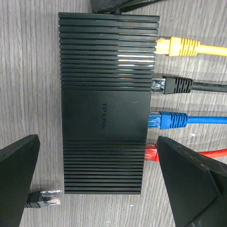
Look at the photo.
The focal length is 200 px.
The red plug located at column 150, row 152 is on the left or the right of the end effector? right
